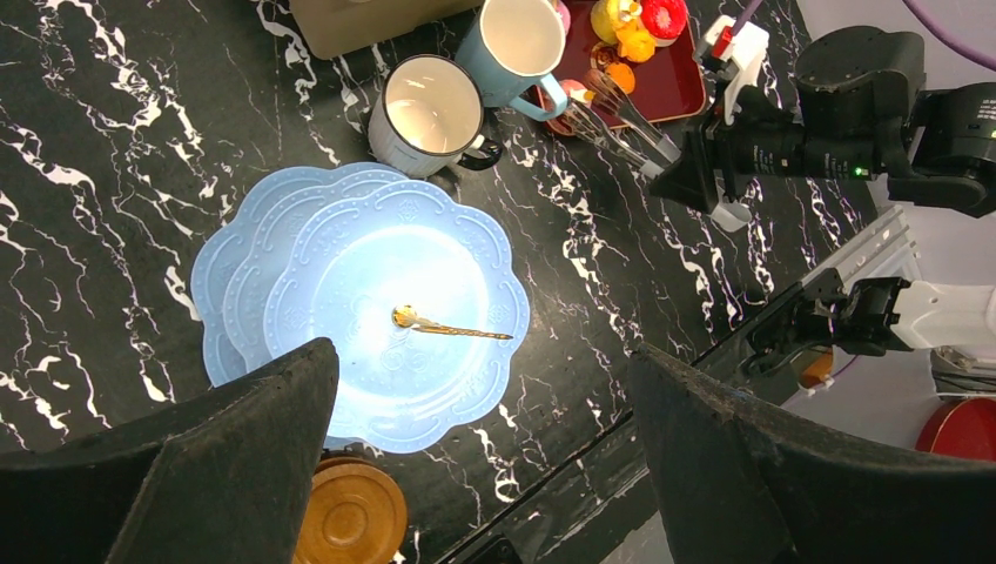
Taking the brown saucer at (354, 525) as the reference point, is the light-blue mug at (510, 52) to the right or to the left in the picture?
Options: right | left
right
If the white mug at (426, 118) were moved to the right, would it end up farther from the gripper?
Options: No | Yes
No
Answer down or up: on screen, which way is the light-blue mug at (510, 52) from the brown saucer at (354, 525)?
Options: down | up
up
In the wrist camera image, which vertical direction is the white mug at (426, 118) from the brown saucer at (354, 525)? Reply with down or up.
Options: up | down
up
